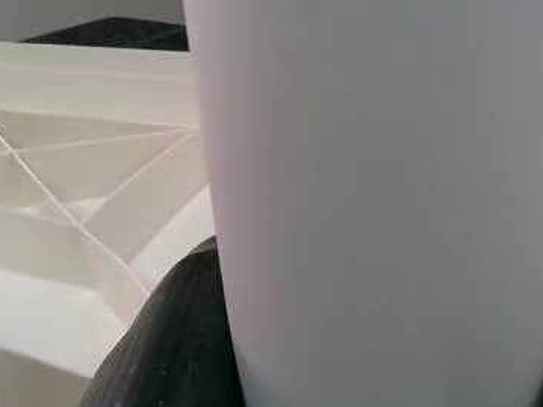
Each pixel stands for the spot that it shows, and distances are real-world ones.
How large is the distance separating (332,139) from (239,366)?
1.13 inches

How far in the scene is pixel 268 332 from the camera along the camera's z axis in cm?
6.1

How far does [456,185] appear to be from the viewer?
0.171ft

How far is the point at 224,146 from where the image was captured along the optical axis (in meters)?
0.059

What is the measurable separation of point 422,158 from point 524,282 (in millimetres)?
16

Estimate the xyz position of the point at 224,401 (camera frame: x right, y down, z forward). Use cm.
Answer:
(-0.5, 2.0, 6.4)

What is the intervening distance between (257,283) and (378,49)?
0.081 feet

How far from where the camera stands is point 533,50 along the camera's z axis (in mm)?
51

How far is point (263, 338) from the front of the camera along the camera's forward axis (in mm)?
62

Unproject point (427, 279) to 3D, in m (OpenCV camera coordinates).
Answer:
(0.014, 0.007, 0.054)

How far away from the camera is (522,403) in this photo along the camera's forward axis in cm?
6.1

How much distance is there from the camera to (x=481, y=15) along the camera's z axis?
49 mm

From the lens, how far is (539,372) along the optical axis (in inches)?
2.42

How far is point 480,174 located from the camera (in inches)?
2.05

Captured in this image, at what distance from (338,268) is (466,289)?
12mm

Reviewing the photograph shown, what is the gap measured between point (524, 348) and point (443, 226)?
0.017 m

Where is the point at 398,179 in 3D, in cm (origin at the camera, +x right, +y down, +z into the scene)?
(1.1, -0.2, 5.2)
